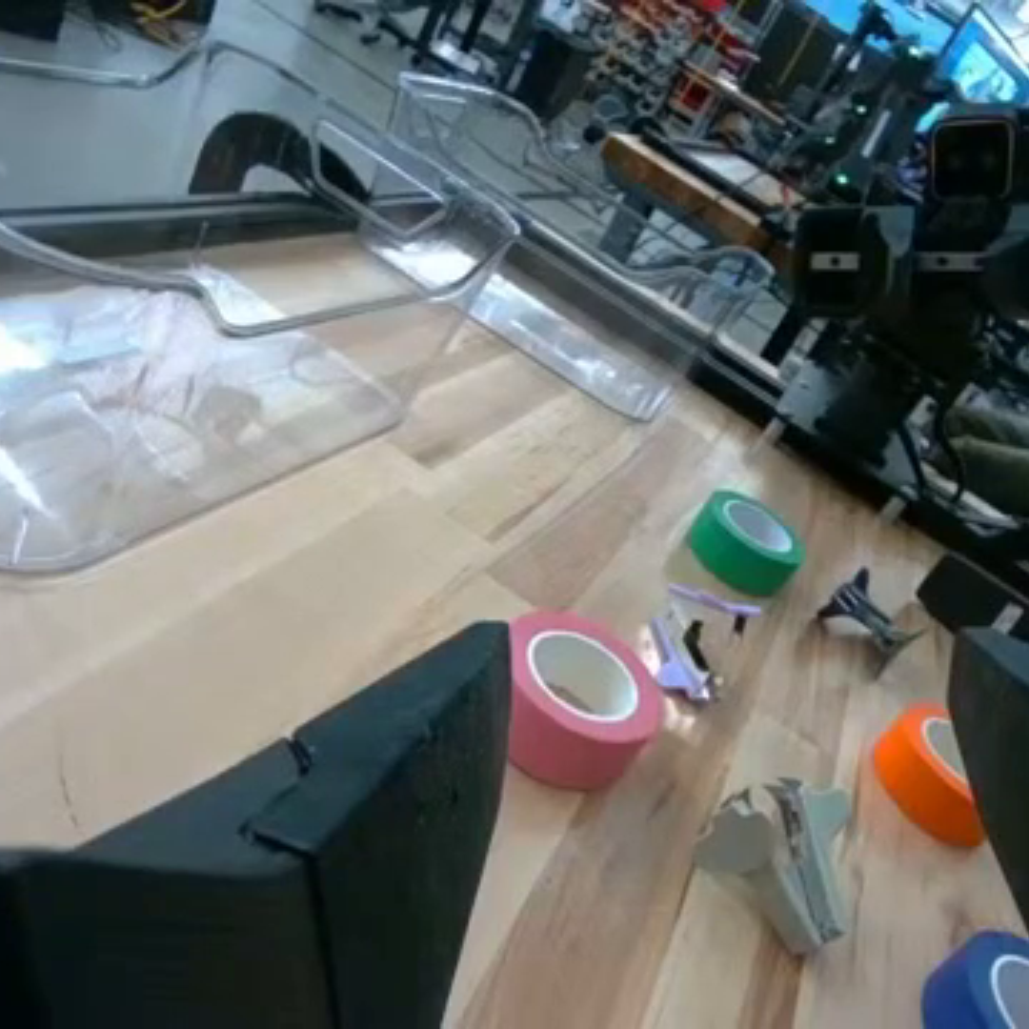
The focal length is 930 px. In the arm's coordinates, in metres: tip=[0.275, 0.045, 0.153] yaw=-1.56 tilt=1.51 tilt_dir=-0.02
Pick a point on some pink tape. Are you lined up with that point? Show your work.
Pink tape: pixel (578, 693)
Spot straight below the gripper: below the image
Offset right in the image ≈ 0.030 m
Offset up in the image ≈ 0.183 m
Image right, in the arm's axes = (cos(yaw), sin(yaw)) = (cos(-1.56), sin(-1.56)) = (0.011, -1.000)
Image up, in the arm's axes = (-sin(yaw), cos(yaw)) = (1.000, 0.011)
Move = offset right × image right + offset up × image up = 0.030 × (0.011, -1.000) + 0.183 × (1.000, 0.011) = (0.183, -0.028) m
Goal = tip + move = (0.275, 0.045) + (0.183, -0.028) = (0.458, 0.017) m
Distance to move = √(0.183² + (-0.028)²) = 0.185 m
Lined up (within 0.02 m)? 0.185 ≥ 0.02, so no
